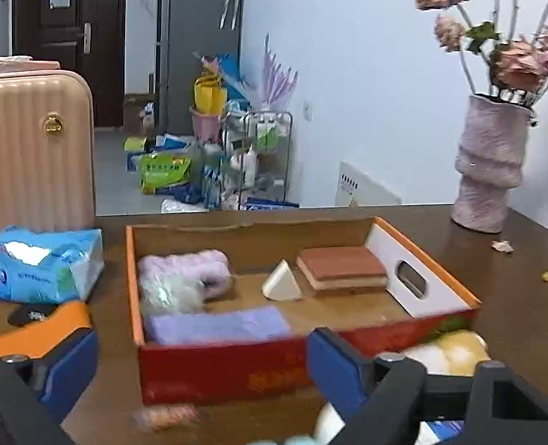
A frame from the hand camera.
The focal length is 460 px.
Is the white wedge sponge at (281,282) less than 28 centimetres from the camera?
no

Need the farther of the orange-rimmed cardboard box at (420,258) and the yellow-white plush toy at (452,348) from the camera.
the orange-rimmed cardboard box

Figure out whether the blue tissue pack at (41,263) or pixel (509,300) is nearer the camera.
the blue tissue pack at (41,263)

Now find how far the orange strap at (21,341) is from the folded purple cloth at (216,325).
~0.196 metres

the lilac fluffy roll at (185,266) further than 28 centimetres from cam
yes

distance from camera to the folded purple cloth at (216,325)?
~0.421 metres

